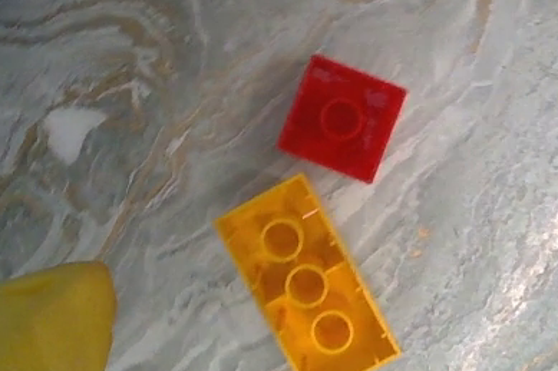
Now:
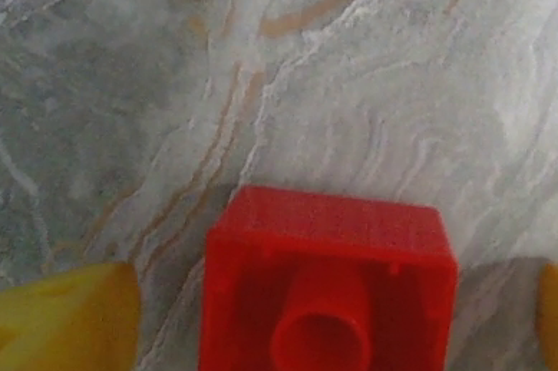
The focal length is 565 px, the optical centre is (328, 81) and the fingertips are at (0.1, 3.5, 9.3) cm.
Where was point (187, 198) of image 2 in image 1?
[282, 64]
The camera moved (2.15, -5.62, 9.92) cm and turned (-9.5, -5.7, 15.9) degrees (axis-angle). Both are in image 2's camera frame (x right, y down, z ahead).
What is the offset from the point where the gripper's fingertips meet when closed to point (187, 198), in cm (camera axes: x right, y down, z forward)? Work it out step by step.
In image 1: (282, 64)
Lens distortion: small
With the camera's turn undone = (282, 64) rotated by (9.5, 5.7, -15.9) degrees = (321, -24)
Disparity in y = -24 - 198 = -222 px
Pixels from centre = -24 - 81 = -105 px
Depth = (focal length * move down - pixels from centre * move ahead) / disparity = (565 * (-5.62) - (-105) * 9.92) / (-222) = (-3175.3 - (-1041.6)) / (-222) = -2133.7 / (-222) = 9.6 cm
Right of the camera = (x - centre x) * depth / focal length = (187 - 328) * 9.6 / 565 = -2.4 cm
Down from the camera = (y - centre y) * depth / focal length = (198 - 81) * 9.6 / 565 = 2.0 cm
From the fingertips = (right, down, depth) - fingertips = (-2.4, 2.0, 9.6) - (0.1, 3.5, 9.3) = (-2.5, -1.5, 0.3) cm
Between the fingers? maybe
